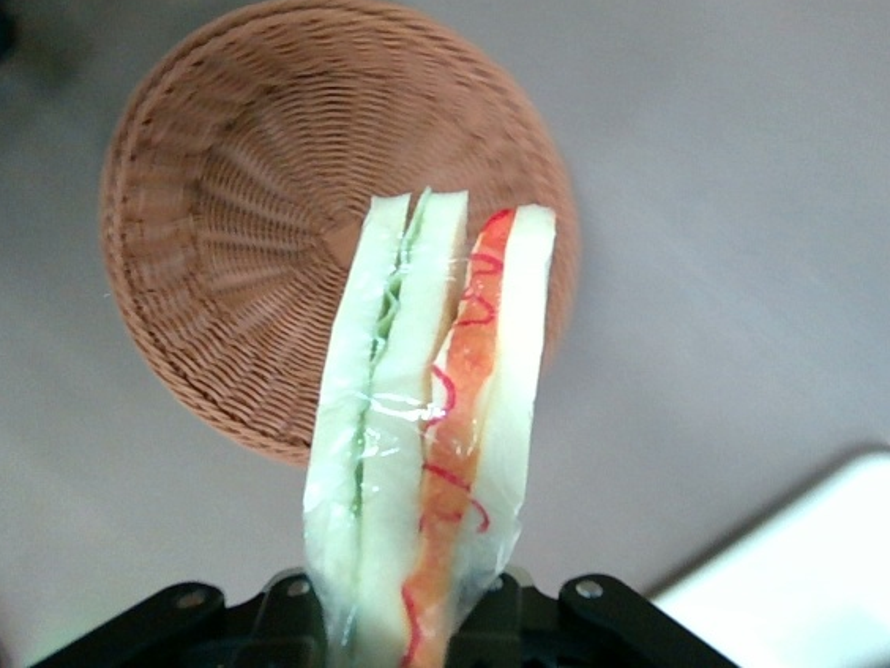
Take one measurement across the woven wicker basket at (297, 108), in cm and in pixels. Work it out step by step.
True size ≈ 28.5 cm
Opposite edges: (119, 303), (538, 120)
Size in pixels = √((538 − 119)² + (303 − 120)²) = 457 px
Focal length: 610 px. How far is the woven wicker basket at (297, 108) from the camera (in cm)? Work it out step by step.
Distance = focal length × true size / size in pixels = 610 × 28.5 / 457 = 38.0 cm
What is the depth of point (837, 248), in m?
0.41
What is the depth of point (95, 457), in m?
0.48
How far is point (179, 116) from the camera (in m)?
0.37
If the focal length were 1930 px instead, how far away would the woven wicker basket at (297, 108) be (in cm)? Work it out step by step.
Distance = focal length × true size / size in pixels = 1930 × 28.5 / 457 = 120.4 cm
